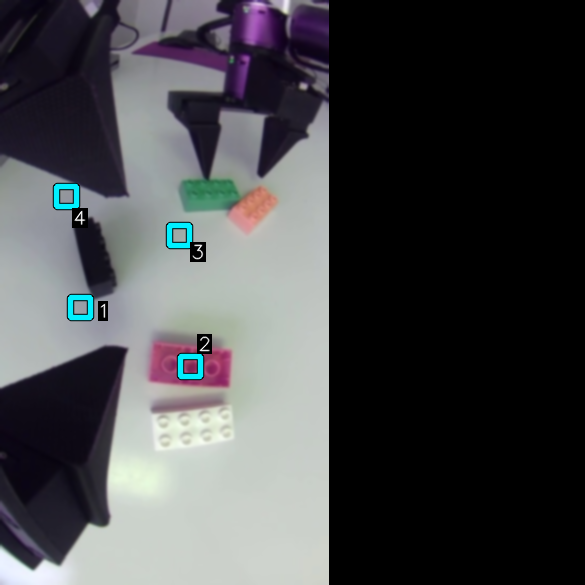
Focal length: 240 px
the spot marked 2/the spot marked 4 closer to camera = the spot marked 2
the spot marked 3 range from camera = 24.0 cm
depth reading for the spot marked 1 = 20.4 cm
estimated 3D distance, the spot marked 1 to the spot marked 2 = 10.5 cm
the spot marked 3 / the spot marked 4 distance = 13.4 cm
